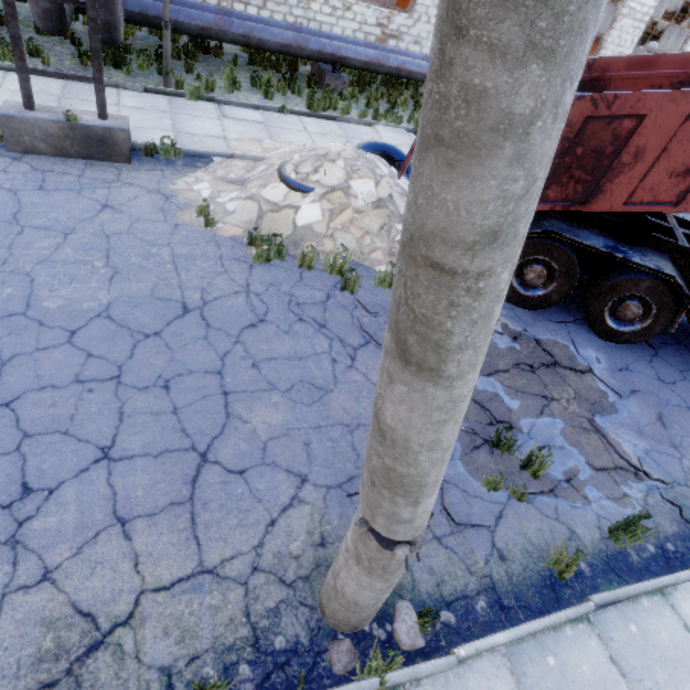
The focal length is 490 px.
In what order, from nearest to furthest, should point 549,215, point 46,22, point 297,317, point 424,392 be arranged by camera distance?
point 424,392 < point 297,317 < point 549,215 < point 46,22

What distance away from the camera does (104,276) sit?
638cm

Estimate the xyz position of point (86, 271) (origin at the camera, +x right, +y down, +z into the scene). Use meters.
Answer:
(-3.23, -0.92, 6.37)

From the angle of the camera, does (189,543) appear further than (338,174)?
No

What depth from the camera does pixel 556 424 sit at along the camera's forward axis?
615 centimetres

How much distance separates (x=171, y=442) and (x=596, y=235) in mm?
6563

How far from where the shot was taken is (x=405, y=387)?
6.41ft

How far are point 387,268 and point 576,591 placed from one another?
5.10m

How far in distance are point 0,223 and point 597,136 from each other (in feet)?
25.6

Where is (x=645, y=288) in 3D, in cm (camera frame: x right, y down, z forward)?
(454, -85, 709)

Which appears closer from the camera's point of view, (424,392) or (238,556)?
(424,392)

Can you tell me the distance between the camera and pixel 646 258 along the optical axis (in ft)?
23.1

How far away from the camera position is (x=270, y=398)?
548 centimetres

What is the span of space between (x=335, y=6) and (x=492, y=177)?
1900cm

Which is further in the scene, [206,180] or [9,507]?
[206,180]

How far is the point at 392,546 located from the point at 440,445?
1161mm

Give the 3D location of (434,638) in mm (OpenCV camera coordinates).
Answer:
(755, 2429, 3957)

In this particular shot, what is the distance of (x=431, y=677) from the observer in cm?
375

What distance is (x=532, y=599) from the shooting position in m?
4.37

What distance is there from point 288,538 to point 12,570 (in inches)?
80.7

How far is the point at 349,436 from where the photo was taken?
5315mm

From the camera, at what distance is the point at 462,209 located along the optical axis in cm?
137

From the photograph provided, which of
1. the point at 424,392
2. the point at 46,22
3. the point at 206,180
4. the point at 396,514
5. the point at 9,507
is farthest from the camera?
the point at 46,22
